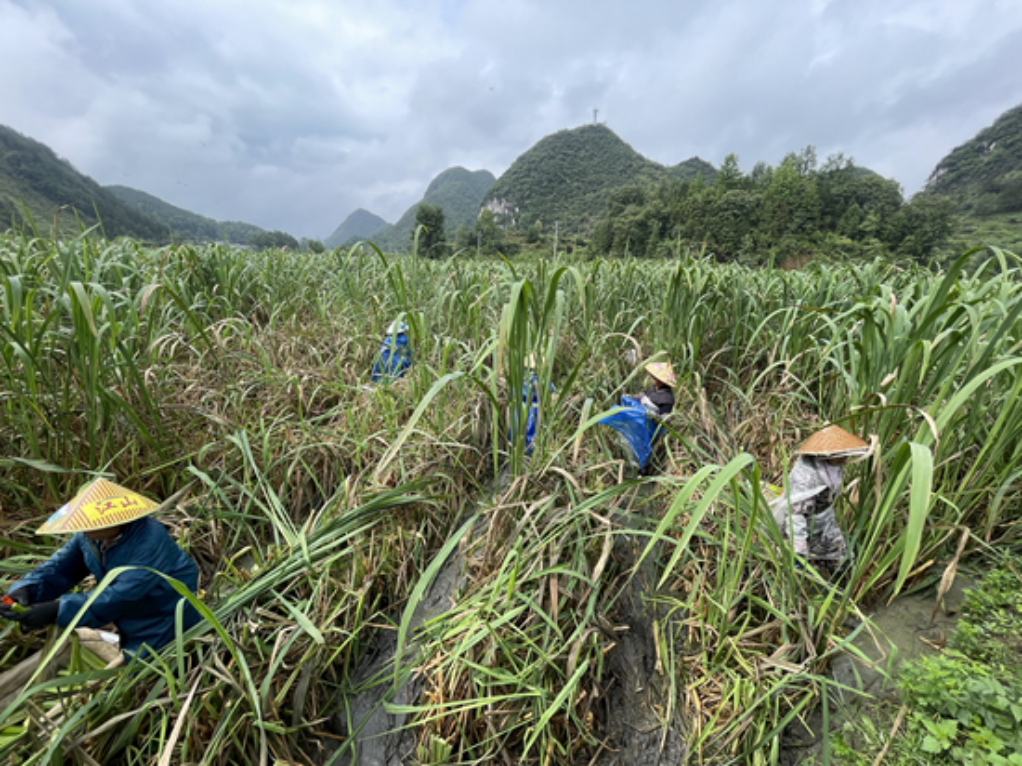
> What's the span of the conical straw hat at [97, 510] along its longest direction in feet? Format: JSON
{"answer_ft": 1.3}
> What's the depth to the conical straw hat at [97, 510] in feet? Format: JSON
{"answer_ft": 5.0}
